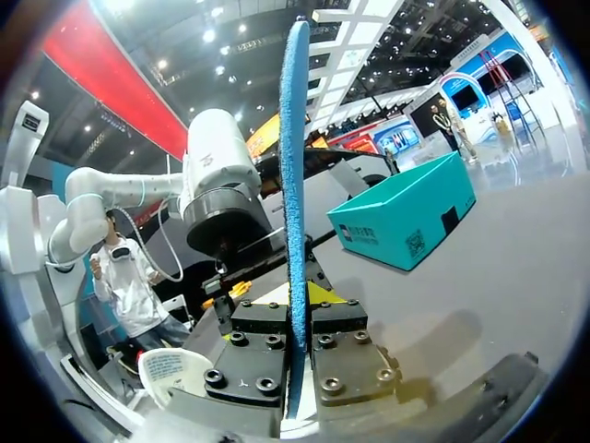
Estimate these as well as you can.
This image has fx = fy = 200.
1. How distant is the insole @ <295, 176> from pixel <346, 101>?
Approximately 8.826 metres
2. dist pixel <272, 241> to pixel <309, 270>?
Approximately 0.048 metres
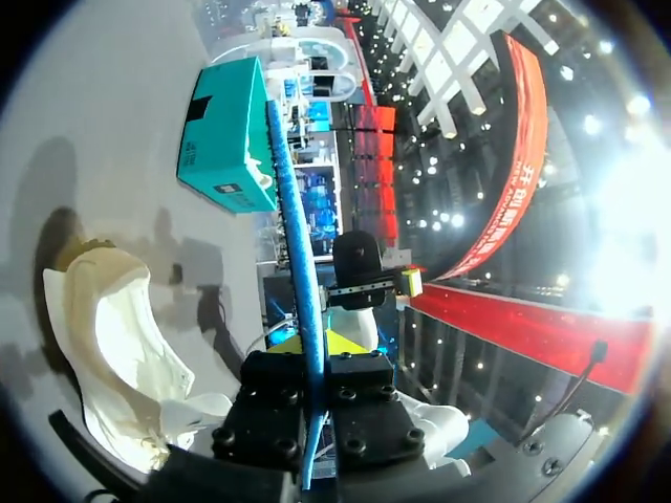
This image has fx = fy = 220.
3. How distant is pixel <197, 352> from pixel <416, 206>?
Approximately 7.544 metres
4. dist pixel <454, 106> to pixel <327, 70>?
Approximately 3.720 metres
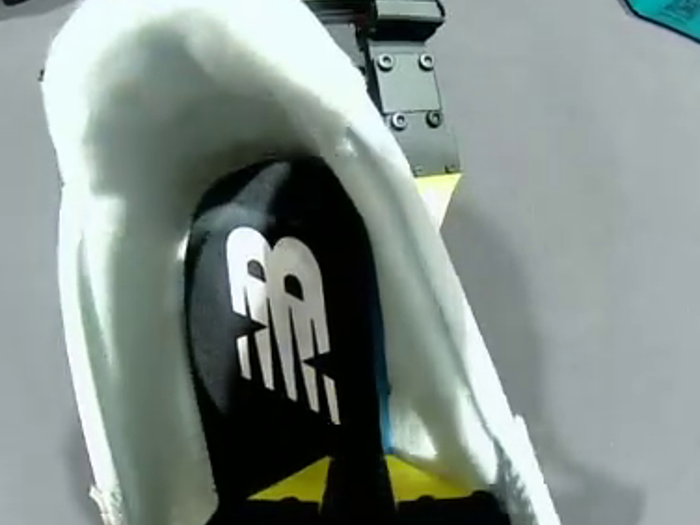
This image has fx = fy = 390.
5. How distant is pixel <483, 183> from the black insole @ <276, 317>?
Approximately 0.107 metres
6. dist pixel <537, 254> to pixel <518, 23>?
Approximately 0.136 metres
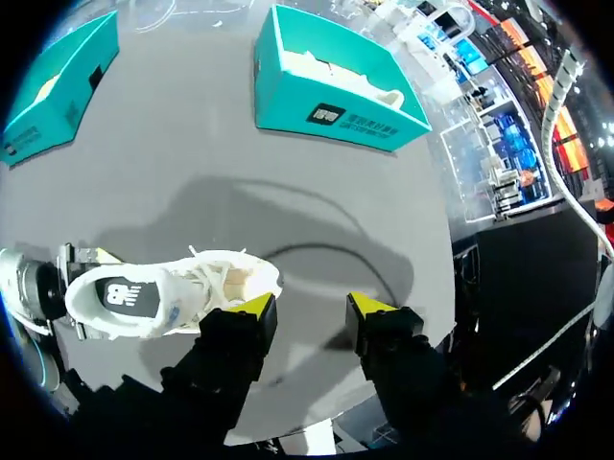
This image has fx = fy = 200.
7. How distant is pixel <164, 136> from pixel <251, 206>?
Approximately 0.200 metres
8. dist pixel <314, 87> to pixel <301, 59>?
Approximately 0.292 metres
